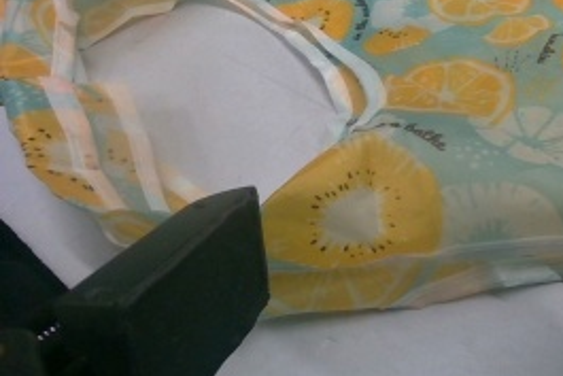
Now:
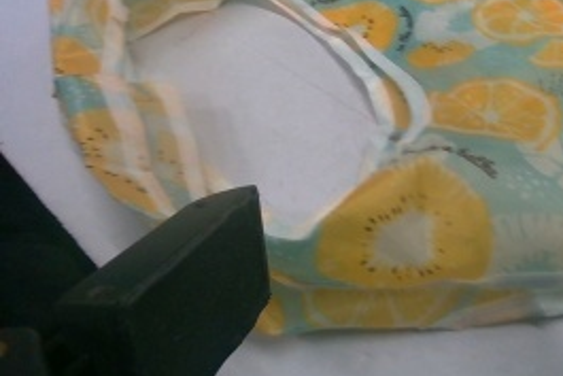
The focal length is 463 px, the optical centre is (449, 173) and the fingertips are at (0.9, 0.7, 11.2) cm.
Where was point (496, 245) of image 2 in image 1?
[446, 216]
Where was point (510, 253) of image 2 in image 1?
[462, 224]
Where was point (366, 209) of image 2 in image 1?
[312, 187]
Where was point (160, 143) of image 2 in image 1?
[110, 142]
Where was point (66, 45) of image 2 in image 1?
[13, 53]
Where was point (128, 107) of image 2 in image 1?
[74, 107]
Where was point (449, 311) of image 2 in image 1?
[408, 288]
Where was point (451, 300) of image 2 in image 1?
[409, 277]
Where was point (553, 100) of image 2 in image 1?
[508, 76]
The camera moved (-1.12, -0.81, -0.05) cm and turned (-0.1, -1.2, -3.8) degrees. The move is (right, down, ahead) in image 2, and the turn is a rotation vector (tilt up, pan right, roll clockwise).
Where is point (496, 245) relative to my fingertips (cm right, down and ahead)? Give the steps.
Same point in image 1: (446, 216)
Lens distortion: small
Without the rotation = (446, 216) rotated by (0.1, 1.2, 3.8) degrees = (453, 215)
Parallax in x = 453 - 496 = -43 px
Pixels from centre = 453 - 449 = 4 px
Depth = (focal length * move right - pixels from centre * move ahead) / parallax = (463 * (-1.12) - 4 * (-0.05)) / (-43) = (-518.56 - (-0.2)) / (-43) = -518.36 / (-43) = 12.1 cm
Right of the camera = (x - centre x) * depth / focal length = (496 - 449) * 12.1 / 463 = 1.2 cm
Down from the camera = (y - centre y) * depth / focal length = (245 - 173) * 12.1 / 463 = 1.9 cm
Offset = (right, down, depth) - fingertips = (1.2, 1.9, 12.1) - (0.9, 0.7, 11.2) = (0.3, 1.2, 0.9) cm
Between the fingers? maybe
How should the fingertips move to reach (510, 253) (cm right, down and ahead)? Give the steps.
Same point in image 1: (462, 224)
Lens distortion: small
Without the rotation = (462, 224) rotated by (0.1, 1.2, 3.8) degrees = (468, 224)
Parallax in x = 468 - 510 = -42 px
Pixels from centre = 468 - 449 = 19 px
Depth = (focal length * move right - pixels from centre * move ahead) / parallax = (463 * (-1.12) - 19 * (-0.05)) / (-42) = (-518.56 - (-0.95)) / (-42) = -517.61 / (-42) = 12.3 cm
Right of the camera = (x - centre x) * depth / focal length = (510 - 449) * 12.3 / 463 = 1.6 cm
Down from the camera = (y - centre y) * depth / focal length = (253 - 173) * 12.3 / 463 = 2.1 cm
Offset = (right, down, depth) - fingertips = (1.6, 2.1, 12.3) - (0.9, 0.7, 11.2) = (0.7, 1.4, 1.1) cm
Between the fingers? maybe
